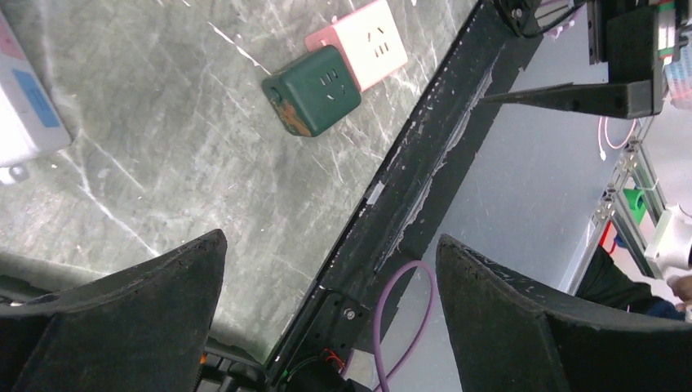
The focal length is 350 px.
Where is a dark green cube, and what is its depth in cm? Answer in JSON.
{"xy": [311, 90], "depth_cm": 28.0}
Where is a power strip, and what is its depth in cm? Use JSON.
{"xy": [34, 132], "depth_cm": 18.8}
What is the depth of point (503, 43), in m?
0.469
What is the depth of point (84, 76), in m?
0.249
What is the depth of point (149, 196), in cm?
28.3
